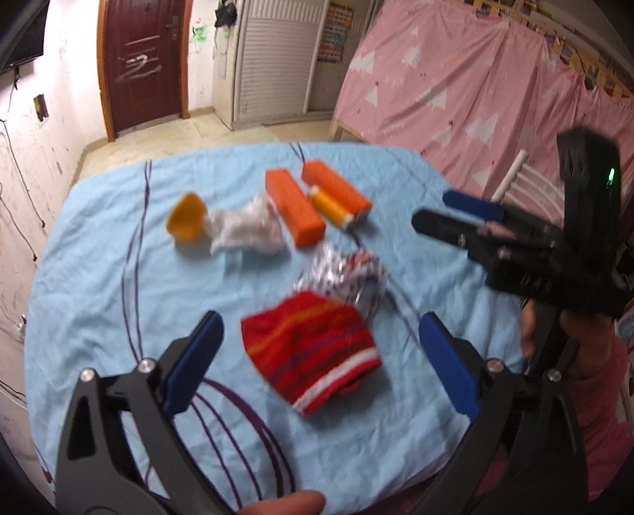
What's nearer the camera in this picture, the small orange cup seen at (185,217) or the pink curtain seen at (476,90)? small orange cup
How far off is the point at (315,104) from the small orange cup seen at (185,217)? Use millimetres. No need to be exact. Digits only. 2495
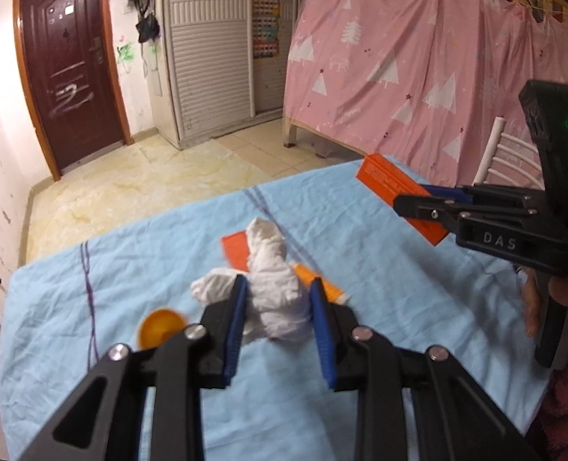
What's nearer the camera in this picture, the point at (275,342) or the point at (456,183)? point at (275,342)
How far off is the point at (119,63) from the crumpled white tissue wad seen at (274,295)? Use millimetres. No need to be exact. Digits only. 2483
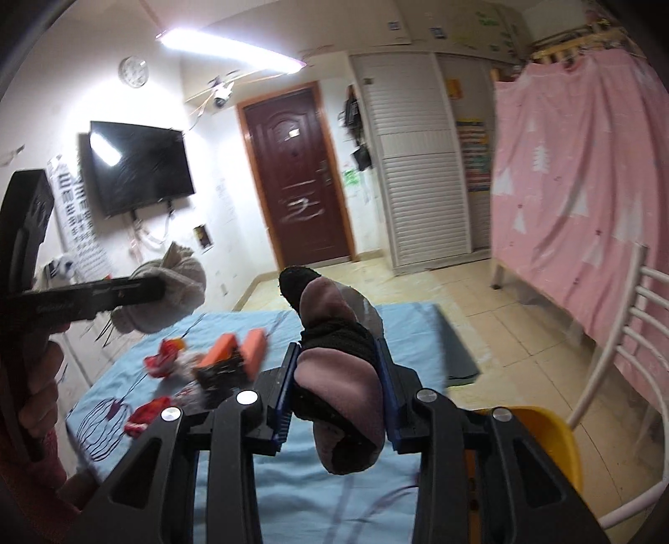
What's nearer the camera in this picture, the point at (255,163) or the blue bed seen at (267,485)? blue bed seen at (267,485)
How far off is the rolled pink-and-black sock seen at (338,376) from the blue bed seen at (267,485)? Use millimetres. No need to be exact. Digits only. 159
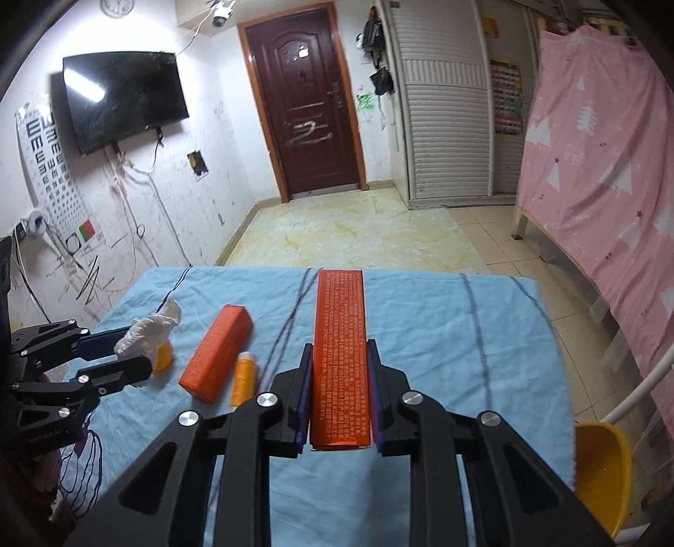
What's nearer the camera in this picture, the long flat orange printed box seen at (340,345) or the point at (233,98)? long flat orange printed box seen at (340,345)
How far off is the point at (437,132) from the long flat orange printed box seen at (340,345)? Use millimetres. No need to be exact. Digits only. 2002
